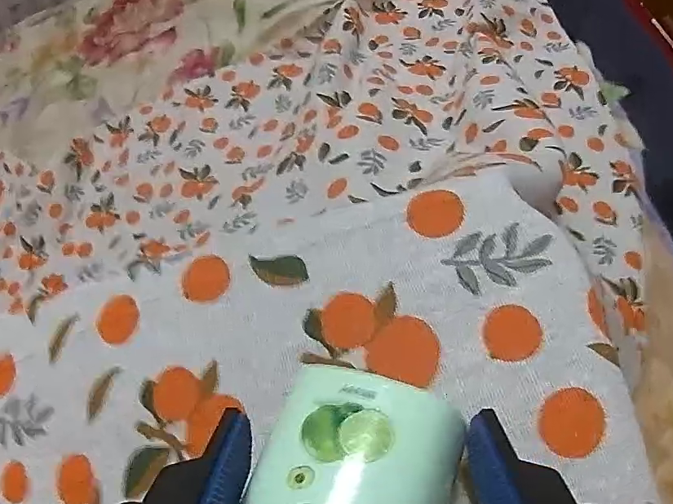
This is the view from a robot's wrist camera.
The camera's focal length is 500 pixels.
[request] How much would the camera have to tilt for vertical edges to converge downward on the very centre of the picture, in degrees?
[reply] ~33 deg.
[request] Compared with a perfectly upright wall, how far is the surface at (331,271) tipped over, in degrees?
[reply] ~90 deg.
